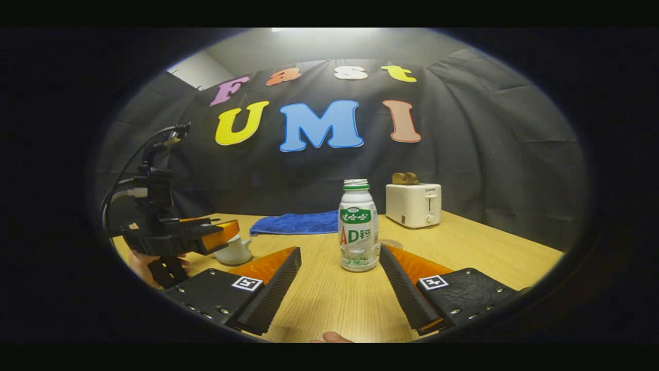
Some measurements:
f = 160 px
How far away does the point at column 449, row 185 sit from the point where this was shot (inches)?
The distance between the lens and the point at column 449, row 185 is 22.4 inches.
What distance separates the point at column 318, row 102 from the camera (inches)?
The distance from the camera to the point at column 318, row 102 is 22.8 inches.
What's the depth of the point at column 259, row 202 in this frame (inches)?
The point at column 259, row 202 sits 26.8 inches from the camera.
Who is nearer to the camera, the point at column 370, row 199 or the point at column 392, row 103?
Between the point at column 370, row 199 and the point at column 392, row 103, the one that comes first in depth is the point at column 370, row 199.
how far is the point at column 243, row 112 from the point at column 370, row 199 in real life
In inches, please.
distance from the point at column 370, row 199 to the point at column 243, row 112 is roughly 32.3 inches
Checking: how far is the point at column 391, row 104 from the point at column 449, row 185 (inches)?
The direct distance between the point at column 391, row 104 and the point at column 449, row 185 works out to 20.6 inches.
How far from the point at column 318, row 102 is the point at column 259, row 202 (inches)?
Measured point to point, the point at column 259, row 202 and the point at column 318, row 102 are 23.6 inches apart.
